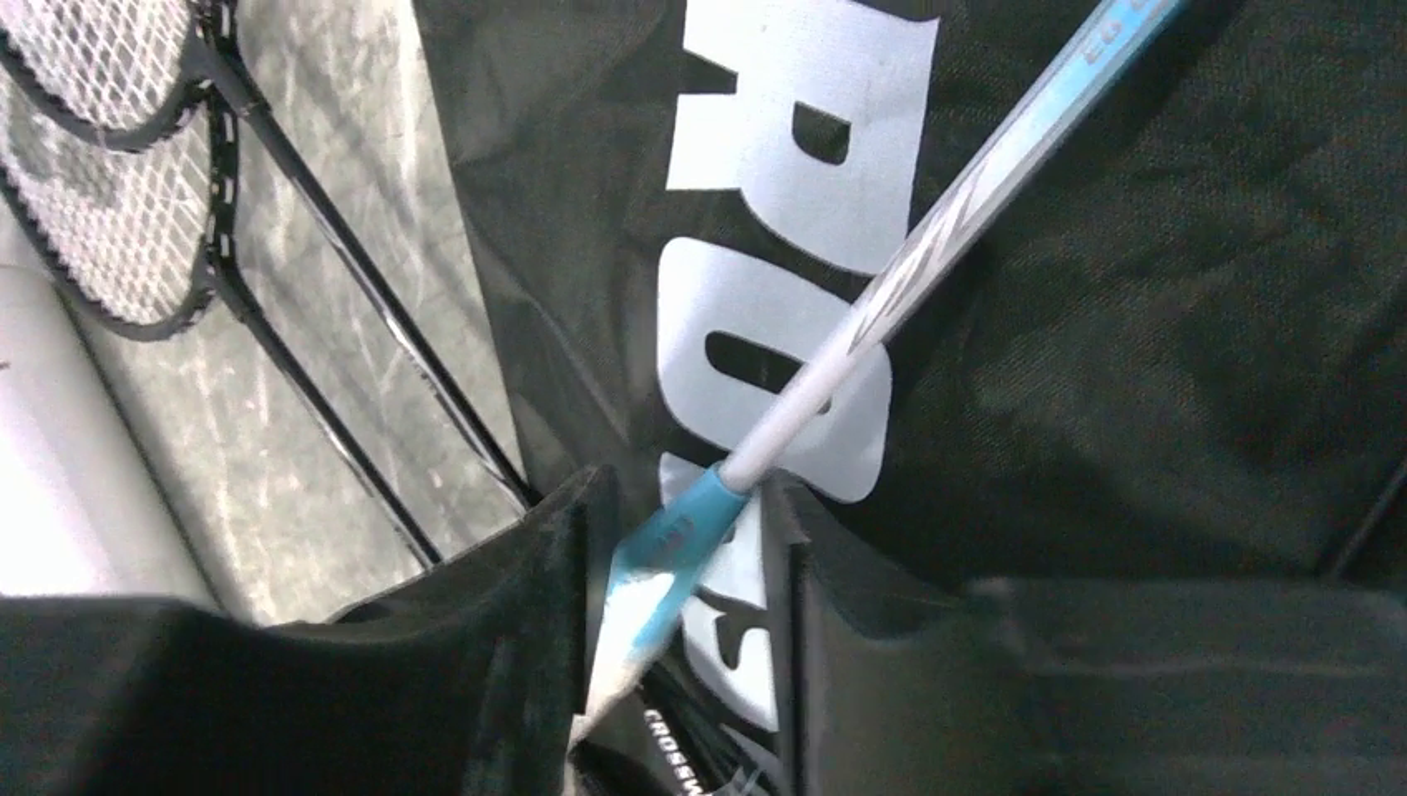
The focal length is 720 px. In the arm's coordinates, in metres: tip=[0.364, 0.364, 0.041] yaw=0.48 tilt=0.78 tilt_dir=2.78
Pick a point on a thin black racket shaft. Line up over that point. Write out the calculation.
Thin black racket shaft: pixel (231, 82)
Going straight down, the gripper lands at: (688, 484)
Gap right in the picture ≈ -0.175 m
Gap up in the picture ≈ 0.086 m
Picture right, in the arm's axes = (cos(yaw), sin(yaw)) = (cos(0.48), sin(0.48)) = (0.887, 0.462)
Picture up, in the arm's axes = (-sin(yaw), cos(yaw)) = (-0.462, 0.887)
Move = gap right * picture right + gap up * picture up = -0.175 * (0.887, 0.462) + 0.086 * (-0.462, 0.887) = (-0.195, -0.005) m
New position = tip + move = (0.364, 0.364) + (-0.195, -0.005) = (0.169, 0.359) m
Distance to move = sqrt((-0.195)^2 + (-0.005)^2) = 0.195 m
Already lined up (within 0.02 m)? 0.195 >= 0.02, so no
